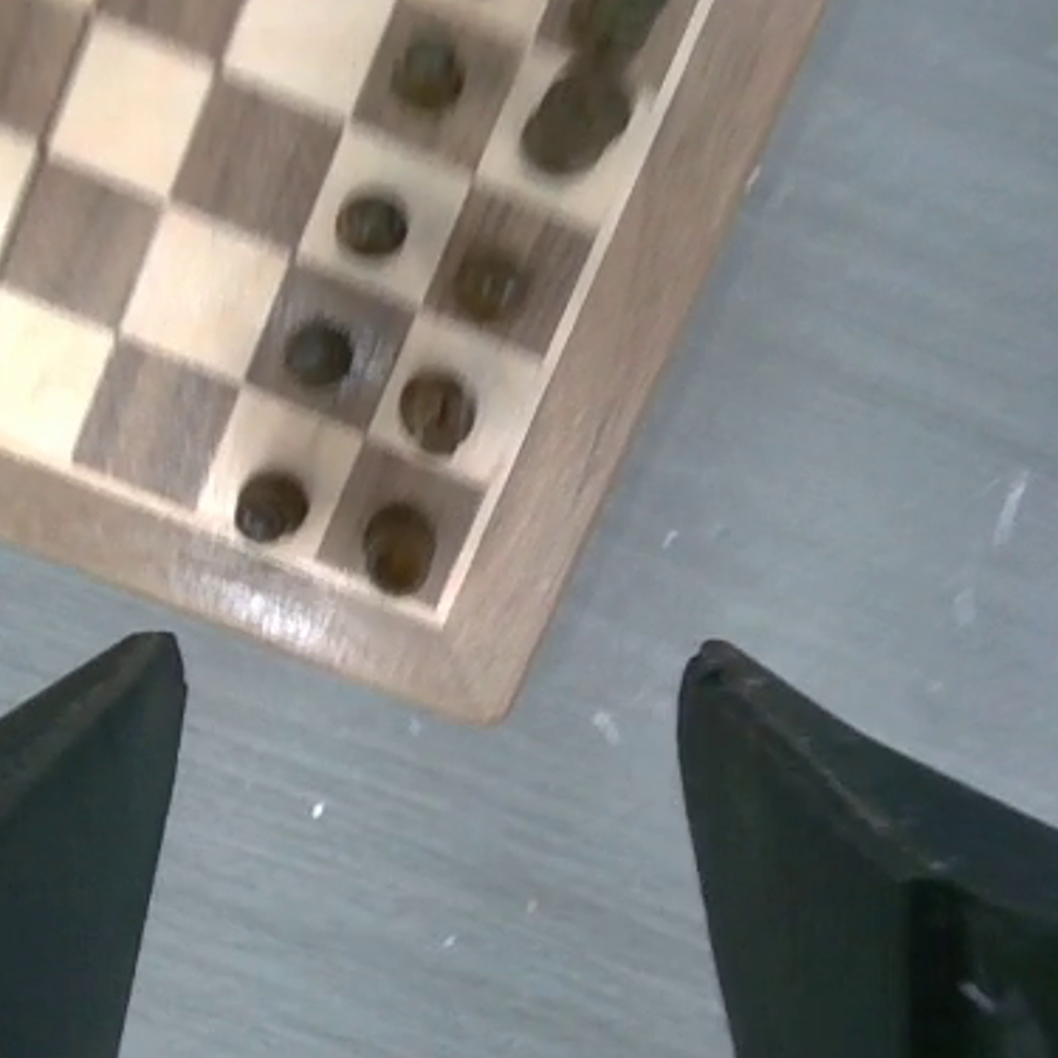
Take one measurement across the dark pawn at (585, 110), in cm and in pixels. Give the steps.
Real size ~ 2.5 cm
Edge pixels: (536, 167), (618, 73)
Apparent size = sqrt((618 - 536)**2 + (167 - 73)**2) = 125 px
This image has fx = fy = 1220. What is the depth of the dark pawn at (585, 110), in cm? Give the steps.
Distance = focal length * real size / apparent size = 1220 * 2.5 / 125 = 24.4 cm
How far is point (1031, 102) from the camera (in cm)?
28.8
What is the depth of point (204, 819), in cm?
31.4
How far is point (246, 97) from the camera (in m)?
0.262
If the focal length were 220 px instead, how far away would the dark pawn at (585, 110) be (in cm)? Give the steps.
Distance = focal length * real size / apparent size = 220 * 2.5 / 125 = 4.4 cm
